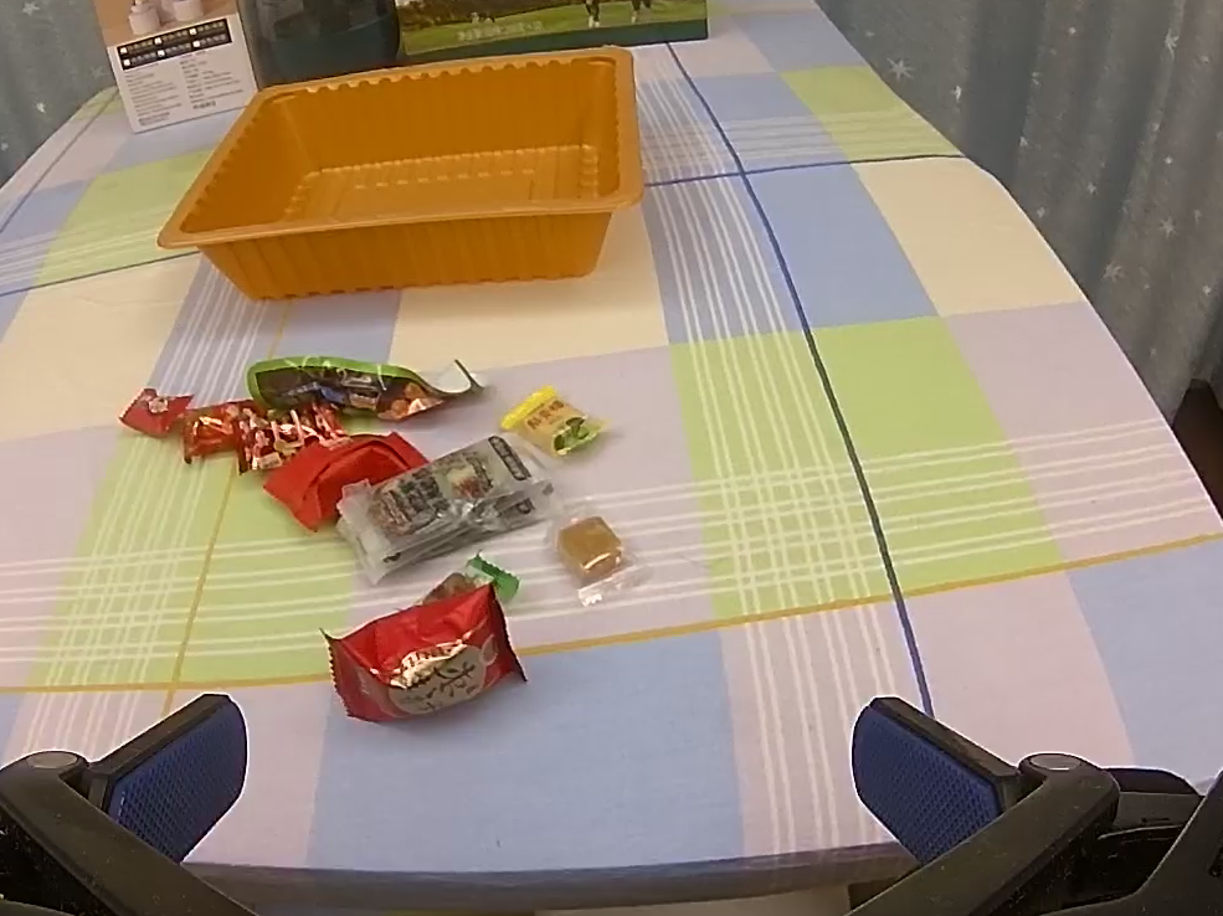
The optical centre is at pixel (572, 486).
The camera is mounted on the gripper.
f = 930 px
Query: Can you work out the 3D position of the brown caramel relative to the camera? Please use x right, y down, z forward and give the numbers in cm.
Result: (1.6, 2.6, 36.7)
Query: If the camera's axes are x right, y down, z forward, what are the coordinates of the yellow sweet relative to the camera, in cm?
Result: (0.0, -2.8, 42.1)
